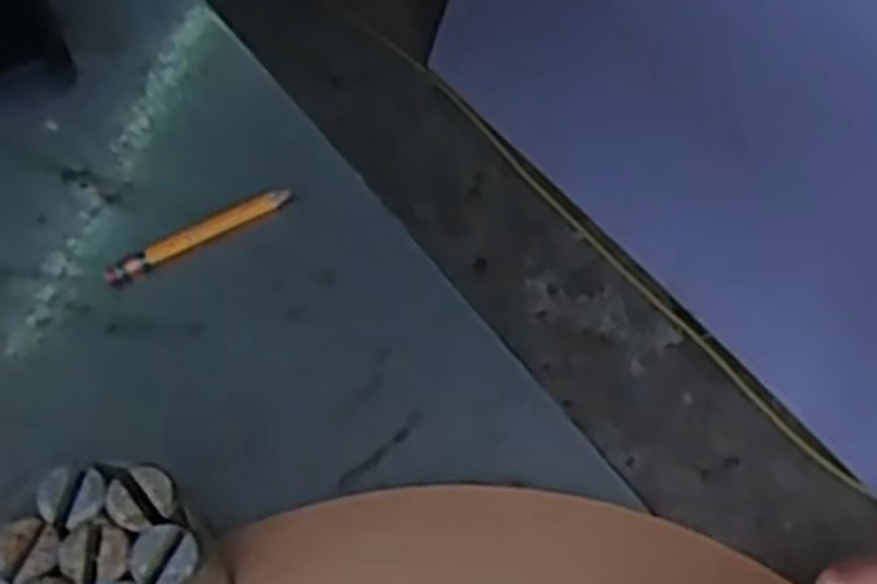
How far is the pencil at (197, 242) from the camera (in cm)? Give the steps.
Edge pixels: (106, 281), (291, 191)
Physical span across the line of sight ~ 9.1 cm
Span in pixels = sqrt((291 - 106)**2 + (281 - 191)**2) = 206 px
Focal length ~ 1180 px
Distance from the camera = focal length * physical span / span in pixels = 1180 * 9.1 / 206 = 52.1 cm
